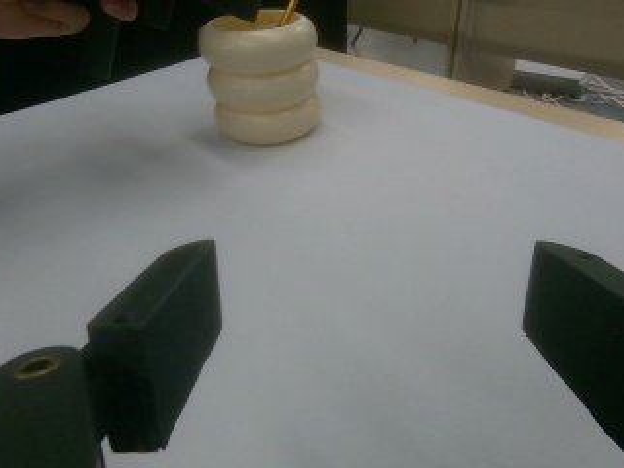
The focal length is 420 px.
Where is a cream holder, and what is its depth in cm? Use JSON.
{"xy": [262, 75], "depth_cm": 34.6}
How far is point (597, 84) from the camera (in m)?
2.104
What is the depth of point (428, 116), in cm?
42.7
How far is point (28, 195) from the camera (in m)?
0.340
